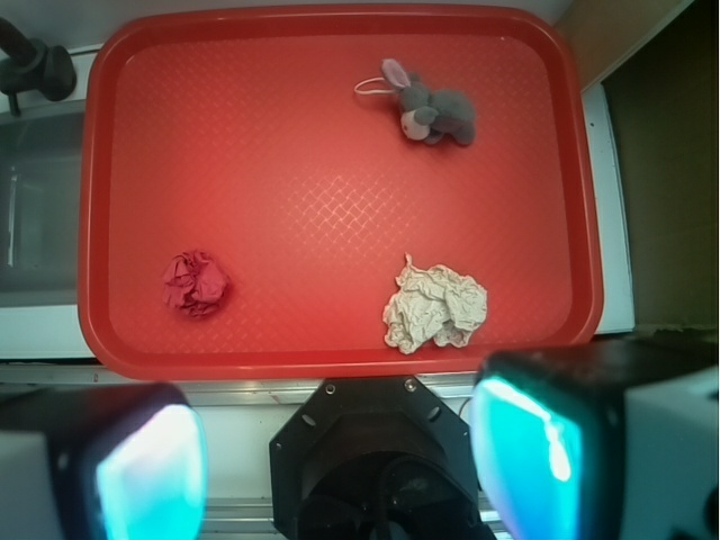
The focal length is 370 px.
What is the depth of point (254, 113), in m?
0.32
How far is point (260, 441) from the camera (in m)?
0.31
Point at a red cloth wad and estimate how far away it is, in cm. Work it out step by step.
Location: (195, 281)
Endpoints: (168, 269), (223, 298)
Apparent size = sqrt((223 - 168)**2 + (298 - 269)**2) = 62 px
Actual size ~ 5.1 cm
Distance from the camera = focal length * actual size / apparent size = 370 * 5.1 / 62 = 30.4 cm
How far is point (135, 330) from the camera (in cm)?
30.6
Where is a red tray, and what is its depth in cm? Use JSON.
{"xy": [336, 203], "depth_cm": 31.7}
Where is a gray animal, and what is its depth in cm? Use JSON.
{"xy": [434, 113], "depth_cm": 30.2}
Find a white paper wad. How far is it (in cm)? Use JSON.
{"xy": [437, 305], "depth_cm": 30.0}
